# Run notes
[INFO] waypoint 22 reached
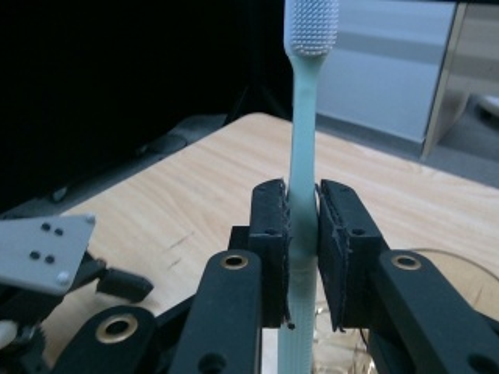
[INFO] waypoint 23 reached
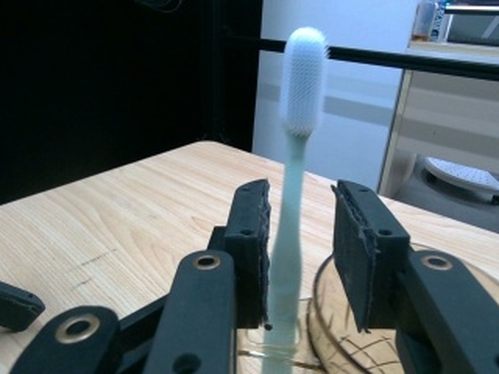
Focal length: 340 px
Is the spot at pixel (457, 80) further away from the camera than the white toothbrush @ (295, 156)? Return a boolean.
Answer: true
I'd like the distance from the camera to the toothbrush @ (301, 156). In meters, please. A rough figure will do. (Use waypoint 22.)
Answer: 0.10 meters from the camera.
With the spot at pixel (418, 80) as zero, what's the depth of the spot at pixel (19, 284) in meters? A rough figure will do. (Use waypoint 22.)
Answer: Something like -1.21 meters.
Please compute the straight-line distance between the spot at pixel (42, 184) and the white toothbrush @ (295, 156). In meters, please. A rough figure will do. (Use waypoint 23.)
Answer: Roughly 1.41 meters.
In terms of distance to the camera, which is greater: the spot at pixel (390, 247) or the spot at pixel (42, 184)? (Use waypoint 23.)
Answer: The spot at pixel (42, 184) is further.
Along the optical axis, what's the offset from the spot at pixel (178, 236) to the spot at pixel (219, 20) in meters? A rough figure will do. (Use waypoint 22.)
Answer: Estimated 1.15 meters.
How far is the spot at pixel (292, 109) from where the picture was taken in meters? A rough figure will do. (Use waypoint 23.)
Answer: About 0.09 meters from the camera.
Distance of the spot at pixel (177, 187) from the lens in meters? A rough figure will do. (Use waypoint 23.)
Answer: 0.41 meters, roughly.
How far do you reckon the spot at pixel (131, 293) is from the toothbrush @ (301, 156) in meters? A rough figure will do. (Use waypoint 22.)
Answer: Best guess: 0.24 meters.
